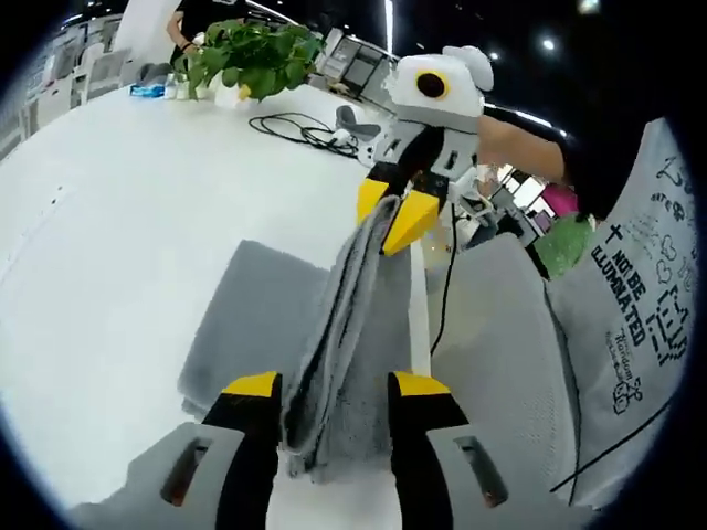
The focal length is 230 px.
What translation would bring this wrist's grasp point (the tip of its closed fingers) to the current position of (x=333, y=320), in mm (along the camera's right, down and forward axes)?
(-4, -22, 2)

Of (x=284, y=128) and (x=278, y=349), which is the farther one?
(x=284, y=128)

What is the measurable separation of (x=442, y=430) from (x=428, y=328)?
0.846ft

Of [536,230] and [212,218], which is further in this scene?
[536,230]

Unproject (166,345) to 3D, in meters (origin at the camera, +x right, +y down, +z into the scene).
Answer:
(-0.149, 0.063, 0.145)

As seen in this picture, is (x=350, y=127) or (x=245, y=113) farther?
(x=350, y=127)

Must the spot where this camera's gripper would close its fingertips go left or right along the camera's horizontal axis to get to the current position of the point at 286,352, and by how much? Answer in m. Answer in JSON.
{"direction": "left", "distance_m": 0.050}

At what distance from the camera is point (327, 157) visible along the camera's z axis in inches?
19.88

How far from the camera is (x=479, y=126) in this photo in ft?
0.47

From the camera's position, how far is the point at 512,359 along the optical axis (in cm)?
23.7

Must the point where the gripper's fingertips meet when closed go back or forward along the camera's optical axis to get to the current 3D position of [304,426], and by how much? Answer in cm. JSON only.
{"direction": "back", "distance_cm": 1.9}

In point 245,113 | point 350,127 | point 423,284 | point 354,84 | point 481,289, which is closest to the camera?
point 481,289

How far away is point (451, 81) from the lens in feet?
0.41

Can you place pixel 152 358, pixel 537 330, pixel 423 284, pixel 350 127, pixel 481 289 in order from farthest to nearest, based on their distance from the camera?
pixel 350 127
pixel 423 284
pixel 481 289
pixel 537 330
pixel 152 358

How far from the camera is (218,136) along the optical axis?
370mm

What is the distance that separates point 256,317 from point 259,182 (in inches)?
8.91

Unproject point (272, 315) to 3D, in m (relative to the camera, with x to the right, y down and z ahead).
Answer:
(-0.070, 0.044, 0.213)

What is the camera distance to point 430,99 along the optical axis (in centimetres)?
14.5

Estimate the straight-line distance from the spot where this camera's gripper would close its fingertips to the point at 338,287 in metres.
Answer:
0.04

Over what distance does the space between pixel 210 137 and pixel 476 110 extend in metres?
0.46

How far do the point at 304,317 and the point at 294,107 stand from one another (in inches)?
31.67

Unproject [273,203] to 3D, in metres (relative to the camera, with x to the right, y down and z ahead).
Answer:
(-0.103, -0.094, 0.316)

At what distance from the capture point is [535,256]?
1511 millimetres

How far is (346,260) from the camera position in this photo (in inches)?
5.28

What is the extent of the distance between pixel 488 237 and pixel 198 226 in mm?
2483

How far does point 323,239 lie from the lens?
31.7cm

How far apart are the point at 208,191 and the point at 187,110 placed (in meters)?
0.39
